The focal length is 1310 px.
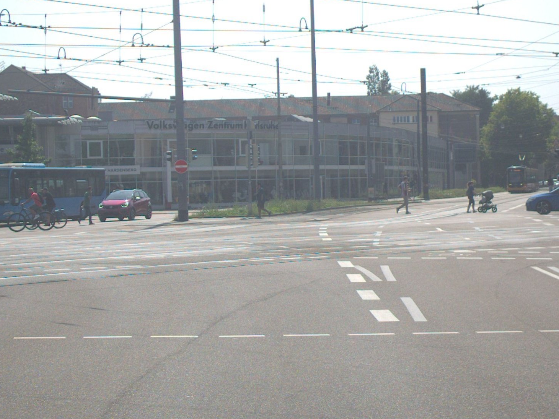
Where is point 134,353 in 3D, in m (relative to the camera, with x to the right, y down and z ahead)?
(-1.37, 1.36, 12.44)

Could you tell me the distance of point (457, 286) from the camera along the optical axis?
807 inches

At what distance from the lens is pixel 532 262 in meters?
25.2

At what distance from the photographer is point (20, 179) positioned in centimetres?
6337

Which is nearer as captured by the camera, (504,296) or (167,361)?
(167,361)

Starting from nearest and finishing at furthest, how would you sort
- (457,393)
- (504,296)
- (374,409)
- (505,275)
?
(374,409), (457,393), (504,296), (505,275)

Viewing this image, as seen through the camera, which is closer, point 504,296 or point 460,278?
point 504,296

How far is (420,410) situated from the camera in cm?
904

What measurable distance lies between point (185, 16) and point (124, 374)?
4820 cm

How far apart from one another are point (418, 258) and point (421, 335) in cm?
1245

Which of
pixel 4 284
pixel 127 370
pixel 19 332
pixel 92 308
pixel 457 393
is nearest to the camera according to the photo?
pixel 457 393

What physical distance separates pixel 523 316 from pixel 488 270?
288 inches

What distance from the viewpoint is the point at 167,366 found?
456 inches

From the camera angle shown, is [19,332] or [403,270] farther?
[403,270]

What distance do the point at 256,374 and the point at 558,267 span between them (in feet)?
46.4

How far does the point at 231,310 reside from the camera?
16.9 m

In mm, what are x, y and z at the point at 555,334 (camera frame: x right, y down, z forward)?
(2952, 1331, 14028)

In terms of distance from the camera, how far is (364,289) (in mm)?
19933

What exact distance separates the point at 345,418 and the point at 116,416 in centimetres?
156

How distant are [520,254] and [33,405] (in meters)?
19.0

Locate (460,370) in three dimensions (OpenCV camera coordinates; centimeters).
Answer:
(155, 138, 1129)

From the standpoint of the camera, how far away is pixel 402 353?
12.6 metres

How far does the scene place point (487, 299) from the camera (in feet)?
60.3
